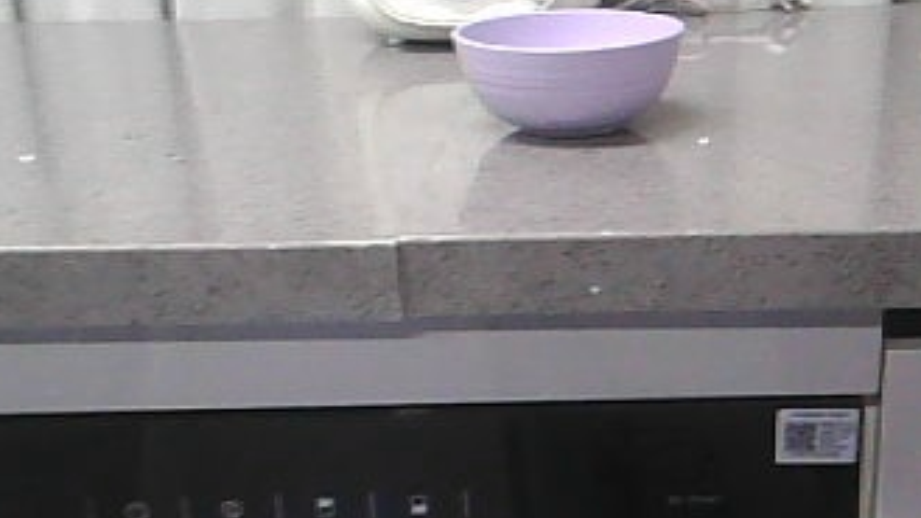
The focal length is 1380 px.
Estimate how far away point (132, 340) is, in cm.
66.4
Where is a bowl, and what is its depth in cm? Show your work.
Position in the image: (561, 74)
Edge pixels: (463, 72), (670, 72)
Size in the image = 670 - 463 = 207 px
True size: about 11.7 cm
Distance from the camera = focal length * true size / size in the image = 1380 * 11.7 / 207 = 78.0 cm
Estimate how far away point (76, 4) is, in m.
1.246
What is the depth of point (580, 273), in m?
0.641
